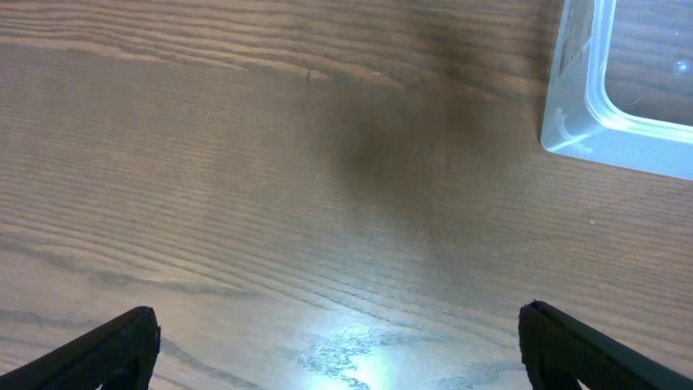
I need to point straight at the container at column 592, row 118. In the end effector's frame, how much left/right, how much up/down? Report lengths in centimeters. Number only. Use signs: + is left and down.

[-11.7, -3.2]

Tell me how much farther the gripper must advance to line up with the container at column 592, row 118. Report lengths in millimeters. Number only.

96

